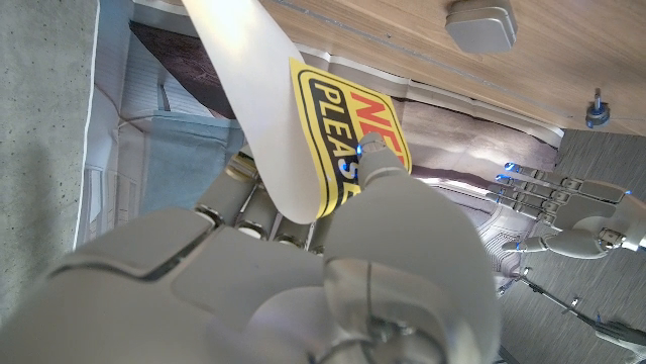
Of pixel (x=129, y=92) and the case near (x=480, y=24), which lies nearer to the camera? the case near (x=480, y=24)
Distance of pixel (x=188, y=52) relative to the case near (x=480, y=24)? 0.576 m
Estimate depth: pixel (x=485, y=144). 0.704 m
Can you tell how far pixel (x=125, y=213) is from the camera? 0.598 m
